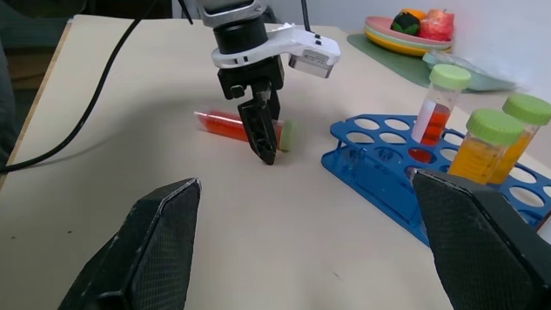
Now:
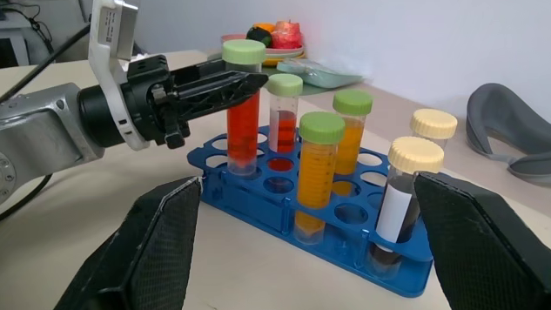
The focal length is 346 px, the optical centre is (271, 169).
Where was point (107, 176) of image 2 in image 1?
hidden
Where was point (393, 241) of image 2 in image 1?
hidden
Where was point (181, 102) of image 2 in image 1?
moved
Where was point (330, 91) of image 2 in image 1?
[475, 94]
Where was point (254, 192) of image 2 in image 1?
[391, 176]
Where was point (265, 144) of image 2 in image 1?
[407, 132]
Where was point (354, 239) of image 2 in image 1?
hidden
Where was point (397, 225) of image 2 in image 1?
out of view
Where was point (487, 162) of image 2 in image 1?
out of view
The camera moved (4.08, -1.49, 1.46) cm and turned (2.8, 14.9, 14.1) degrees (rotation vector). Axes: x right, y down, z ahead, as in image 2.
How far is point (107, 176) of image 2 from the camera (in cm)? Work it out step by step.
Match in image 1: hidden, so can't triangulate
Estimated depth ≈ 37.8 cm
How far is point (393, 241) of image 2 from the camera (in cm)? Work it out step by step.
Match in image 1: hidden, so can't triangulate
Estimated depth ≈ 25.2 cm
